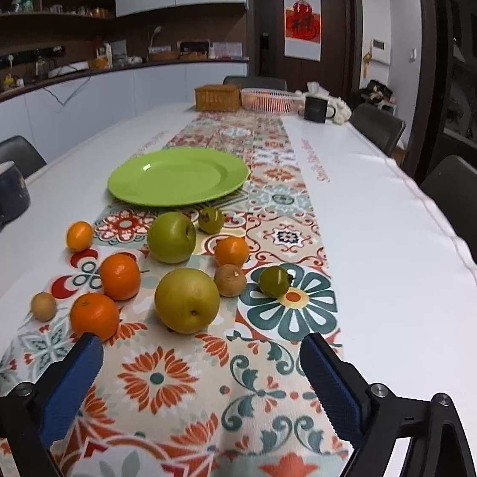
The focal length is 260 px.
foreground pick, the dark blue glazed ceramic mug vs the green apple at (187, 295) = green apple
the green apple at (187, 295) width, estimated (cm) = 4.8
